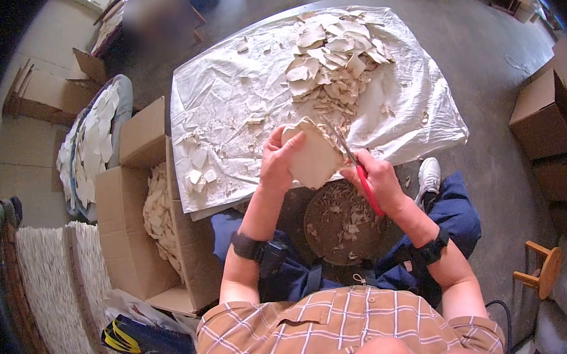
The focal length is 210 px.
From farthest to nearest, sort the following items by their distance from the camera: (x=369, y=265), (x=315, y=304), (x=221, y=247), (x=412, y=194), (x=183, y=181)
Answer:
(x=412, y=194) → (x=183, y=181) → (x=369, y=265) → (x=221, y=247) → (x=315, y=304)

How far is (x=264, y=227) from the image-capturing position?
33.2 cm

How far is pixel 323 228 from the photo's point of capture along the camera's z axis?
727 millimetres

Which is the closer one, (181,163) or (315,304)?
(315,304)

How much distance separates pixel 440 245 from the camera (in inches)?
9.79

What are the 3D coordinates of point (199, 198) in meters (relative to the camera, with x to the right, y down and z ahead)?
(-0.242, 0.058, 0.562)

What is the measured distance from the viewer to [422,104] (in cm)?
41.8

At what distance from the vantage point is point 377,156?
0.439 m

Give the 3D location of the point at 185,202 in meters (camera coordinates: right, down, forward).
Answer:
(-0.297, 0.072, 0.574)

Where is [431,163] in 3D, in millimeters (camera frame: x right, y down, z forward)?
(539, -61, 619)

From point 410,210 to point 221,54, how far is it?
722 mm

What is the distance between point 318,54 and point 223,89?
0.300 metres

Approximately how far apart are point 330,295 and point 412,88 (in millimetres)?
520

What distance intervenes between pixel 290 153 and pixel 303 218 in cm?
48.1

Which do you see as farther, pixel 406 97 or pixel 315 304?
pixel 406 97

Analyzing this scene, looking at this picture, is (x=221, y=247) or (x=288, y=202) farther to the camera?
(x=288, y=202)

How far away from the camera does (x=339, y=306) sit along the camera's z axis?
0.238 meters

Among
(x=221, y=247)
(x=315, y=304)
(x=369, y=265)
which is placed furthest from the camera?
(x=369, y=265)

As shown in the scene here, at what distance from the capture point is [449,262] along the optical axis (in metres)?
0.234

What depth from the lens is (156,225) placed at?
748mm

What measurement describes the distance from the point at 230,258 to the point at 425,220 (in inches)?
13.27

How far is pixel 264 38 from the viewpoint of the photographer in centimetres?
57.5

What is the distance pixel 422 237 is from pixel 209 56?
825mm
